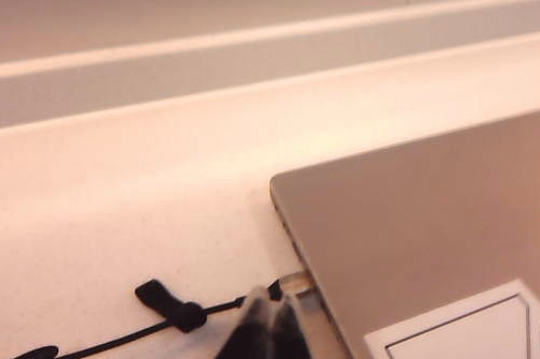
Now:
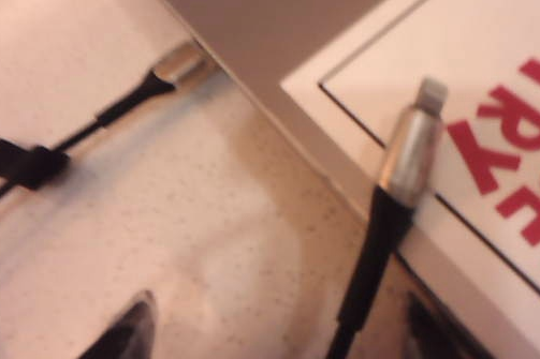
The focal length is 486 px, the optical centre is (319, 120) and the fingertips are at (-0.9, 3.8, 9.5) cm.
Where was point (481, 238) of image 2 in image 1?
out of view
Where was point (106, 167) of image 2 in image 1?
[224, 331]
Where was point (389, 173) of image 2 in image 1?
out of view
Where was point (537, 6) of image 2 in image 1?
[509, 355]
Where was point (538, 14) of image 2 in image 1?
out of view
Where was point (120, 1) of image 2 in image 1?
[252, 211]
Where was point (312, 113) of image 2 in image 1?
out of view
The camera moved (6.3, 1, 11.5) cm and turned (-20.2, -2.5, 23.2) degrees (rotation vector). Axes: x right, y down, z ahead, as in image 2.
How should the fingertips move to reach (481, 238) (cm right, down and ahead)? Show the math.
Same point in image 1: out of view, so can't triangulate
Estimated depth ≈ 9.1 cm
Right of the camera = (x − centre x) × depth ÷ focal length = (481 − 319) × 9.1 ÷ 486 = 3.0 cm
Down from the camera = (y − centre y) × depth ÷ focal length = (238 − 120) × 9.1 ÷ 486 = 2.2 cm
Offset = (right, down, depth) − fingertips = (3.0, 2.2, 9.1) − (-0.9, 3.8, 9.5) = (3.9, -1.6, -0.4) cm
Between the fingers? maybe
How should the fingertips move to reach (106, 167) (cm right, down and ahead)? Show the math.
Same point in image 1: (224, 331)
Lens distortion: small
With the camera's turn undone = (224, 331) rotated by (20.2, 2.5, -23.2) degrees = (303, 165)
Disparity in x = 303 − 106 = 197 px
Pixels from centre = 303 − 319 = -16 px
Depth = (focal length × move right − pixels from centre × move ahead) ÷ disparity = (486 × 6.3 − (-16) × 11.5) ÷ 197 = (3061.8 − (-184)) ÷ 197 = 3245.8 ÷ 197 = 16.5 cm
Right of the camera = (x − centre x) × depth ÷ focal length = (106 − 319) × 16.5 ÷ 486 = -7.2 cm
Down from the camera = (y − centre y) × depth ÷ focal length = (167 − 120) × 16.5 ÷ 486 = 1.6 cm
Offset = (right, down, depth) − fingertips = (-7.2, 1.6, 16.5) − (-0.9, 3.8, 9.5) = (-6.3, -2.2, 7.0) cm
Between the fingers? no
